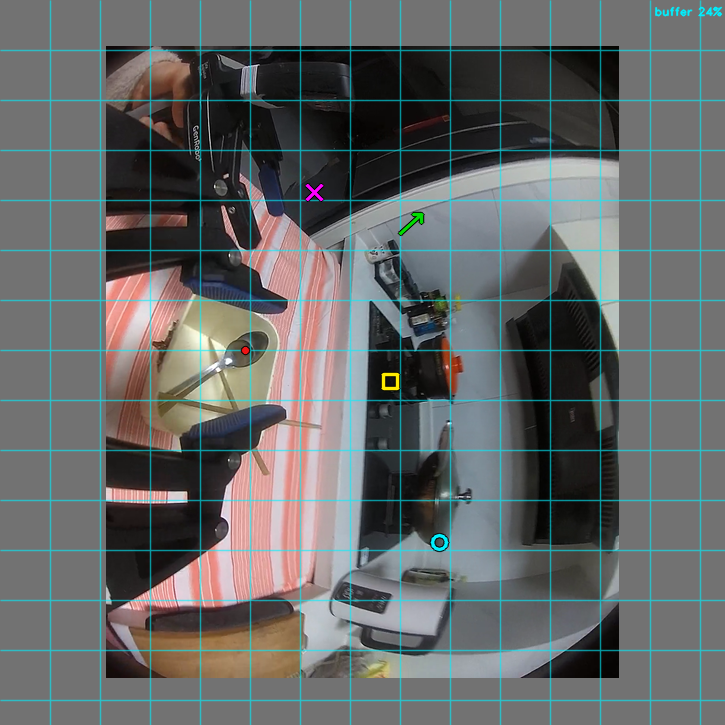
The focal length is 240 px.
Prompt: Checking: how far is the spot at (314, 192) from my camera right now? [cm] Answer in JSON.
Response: {"result_cm": 108.8}

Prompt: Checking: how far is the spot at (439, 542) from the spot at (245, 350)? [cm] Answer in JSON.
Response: {"result_cm": 65.5}

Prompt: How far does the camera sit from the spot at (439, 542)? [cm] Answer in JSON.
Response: {"result_cm": 47.0}

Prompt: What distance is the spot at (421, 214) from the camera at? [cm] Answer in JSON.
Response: {"result_cm": 67.0}

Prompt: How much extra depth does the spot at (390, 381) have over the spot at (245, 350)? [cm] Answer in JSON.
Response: {"result_cm": 44.4}

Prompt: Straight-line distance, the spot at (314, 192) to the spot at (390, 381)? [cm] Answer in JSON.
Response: {"result_cm": 107.4}

